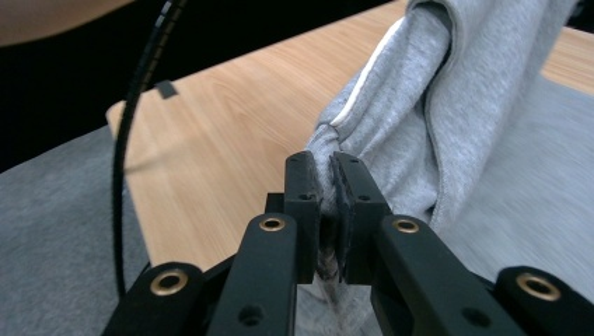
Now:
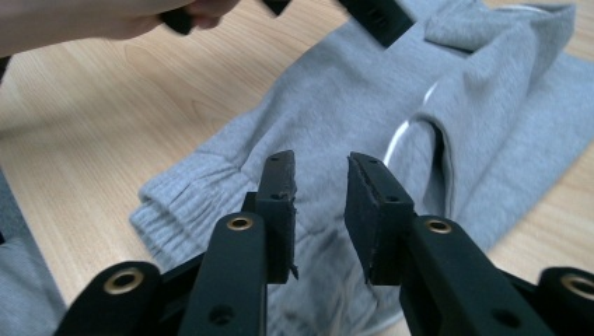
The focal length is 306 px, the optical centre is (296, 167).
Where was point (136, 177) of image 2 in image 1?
hidden
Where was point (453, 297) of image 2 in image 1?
on the gripper
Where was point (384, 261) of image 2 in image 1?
on the gripper
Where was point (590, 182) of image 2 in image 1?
out of view
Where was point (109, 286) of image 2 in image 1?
on the gripper
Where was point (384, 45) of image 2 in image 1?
moved
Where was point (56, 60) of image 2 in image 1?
[201, 150]
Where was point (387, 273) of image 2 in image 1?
on the gripper
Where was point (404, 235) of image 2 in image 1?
on the gripper
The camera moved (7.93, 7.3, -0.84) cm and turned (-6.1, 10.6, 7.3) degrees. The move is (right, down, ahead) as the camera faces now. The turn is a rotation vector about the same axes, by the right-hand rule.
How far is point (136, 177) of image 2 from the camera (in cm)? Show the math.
In image 1: hidden, so can't triangulate
Depth by eye: about 21.3 cm
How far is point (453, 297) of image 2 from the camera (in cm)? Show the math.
In image 1: it moves with the camera, so can't triangulate
Depth by eye: about 5.1 cm
